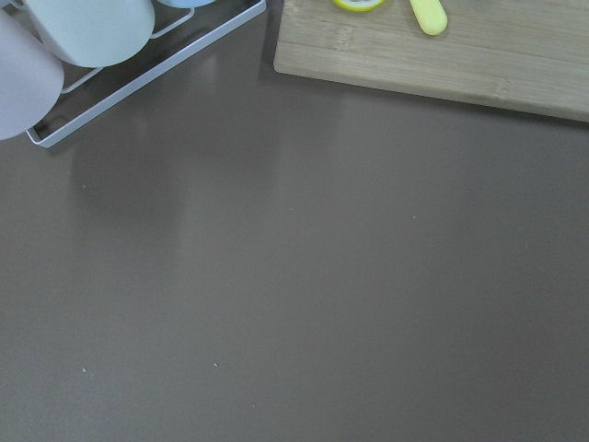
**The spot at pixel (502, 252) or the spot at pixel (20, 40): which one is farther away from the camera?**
The spot at pixel (502, 252).

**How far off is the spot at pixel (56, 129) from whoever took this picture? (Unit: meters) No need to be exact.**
~0.36 m.

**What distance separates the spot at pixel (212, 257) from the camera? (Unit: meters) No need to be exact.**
~0.36 m.

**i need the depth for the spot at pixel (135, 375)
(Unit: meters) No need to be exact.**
~0.35 m.

